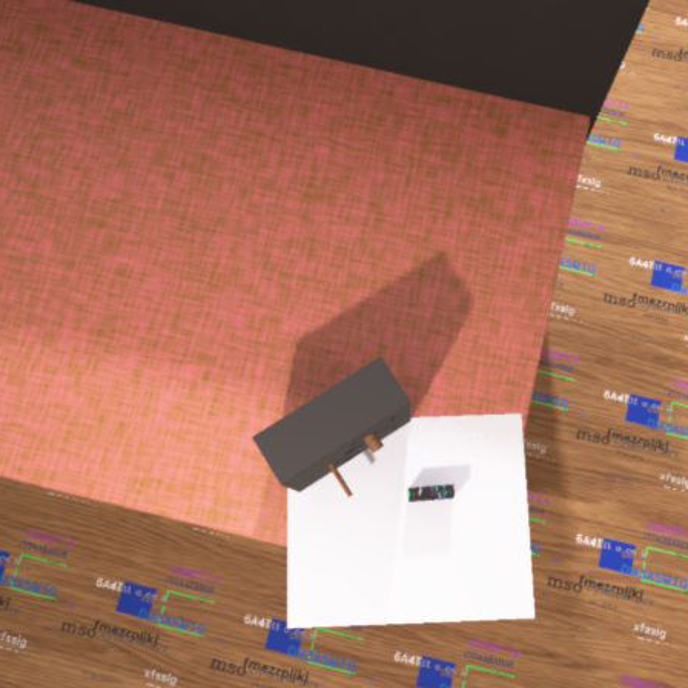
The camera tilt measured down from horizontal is 75 degrees.
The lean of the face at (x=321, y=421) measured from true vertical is 90 degrees.
